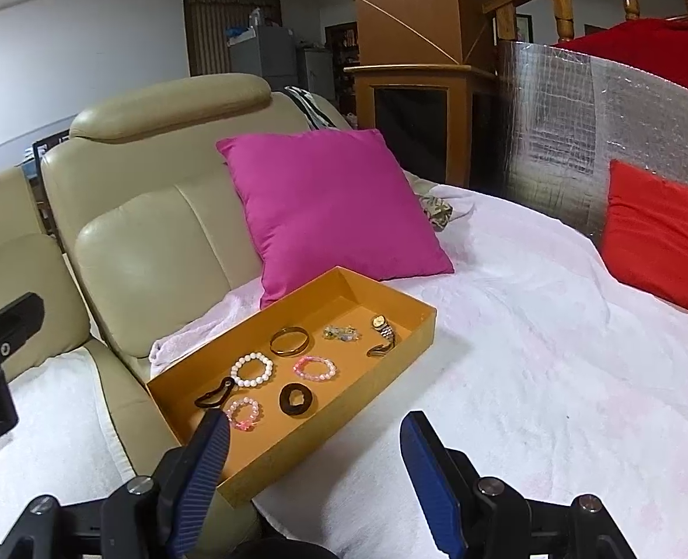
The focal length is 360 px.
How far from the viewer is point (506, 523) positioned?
0.206ft

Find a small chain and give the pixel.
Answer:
(341, 332)

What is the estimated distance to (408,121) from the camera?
3.635 ft

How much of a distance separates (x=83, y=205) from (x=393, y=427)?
697 millimetres

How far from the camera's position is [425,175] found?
1161 mm

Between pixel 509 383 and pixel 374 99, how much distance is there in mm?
1035

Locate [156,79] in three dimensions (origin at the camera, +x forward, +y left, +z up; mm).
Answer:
(3374, 2140, 2485)

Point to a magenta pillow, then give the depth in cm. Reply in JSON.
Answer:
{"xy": [334, 201], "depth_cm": 64.3}

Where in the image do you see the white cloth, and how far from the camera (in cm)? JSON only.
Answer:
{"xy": [568, 377], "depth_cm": 44.2}

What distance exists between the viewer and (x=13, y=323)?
9.6 cm

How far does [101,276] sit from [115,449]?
13.24 inches

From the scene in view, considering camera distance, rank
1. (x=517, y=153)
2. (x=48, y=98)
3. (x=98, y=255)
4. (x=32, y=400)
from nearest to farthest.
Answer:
(x=32, y=400), (x=98, y=255), (x=517, y=153), (x=48, y=98)

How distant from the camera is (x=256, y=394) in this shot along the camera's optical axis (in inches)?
17.64

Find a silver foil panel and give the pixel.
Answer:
(596, 132)

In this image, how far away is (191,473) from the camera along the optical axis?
8.0cm

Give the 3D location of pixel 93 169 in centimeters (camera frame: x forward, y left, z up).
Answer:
(59.4, 51.3, 25.0)

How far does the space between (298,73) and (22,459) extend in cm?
512.7

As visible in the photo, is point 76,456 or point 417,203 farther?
point 417,203

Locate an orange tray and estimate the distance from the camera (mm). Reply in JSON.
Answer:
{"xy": [410, 338], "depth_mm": 453}

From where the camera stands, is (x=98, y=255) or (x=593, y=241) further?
(x=593, y=241)

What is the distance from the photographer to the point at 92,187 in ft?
1.94

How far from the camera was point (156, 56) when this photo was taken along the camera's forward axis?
325.1cm

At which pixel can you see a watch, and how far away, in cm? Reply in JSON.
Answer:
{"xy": [382, 326], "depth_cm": 54.0}
